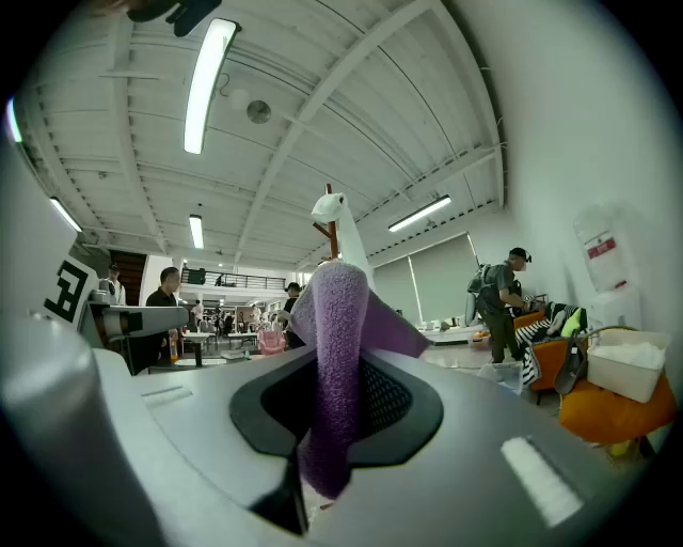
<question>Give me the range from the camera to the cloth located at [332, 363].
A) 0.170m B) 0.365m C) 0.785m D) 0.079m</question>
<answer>D) 0.079m</answer>
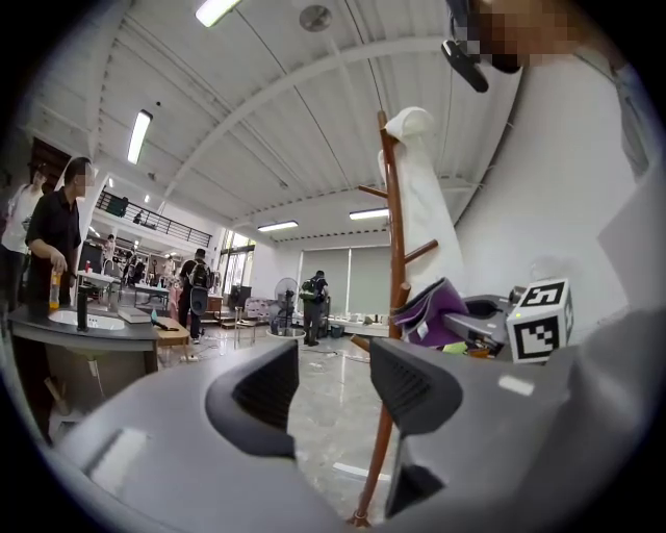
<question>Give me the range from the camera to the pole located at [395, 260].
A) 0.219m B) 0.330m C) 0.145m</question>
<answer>B) 0.330m</answer>
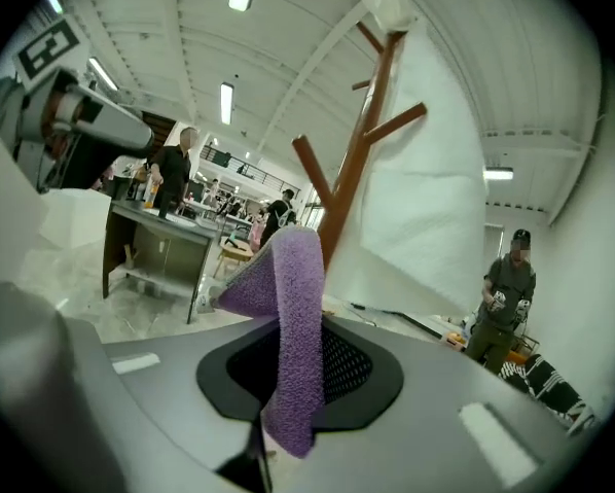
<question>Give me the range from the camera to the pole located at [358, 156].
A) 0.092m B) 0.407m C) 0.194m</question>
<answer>C) 0.194m</answer>
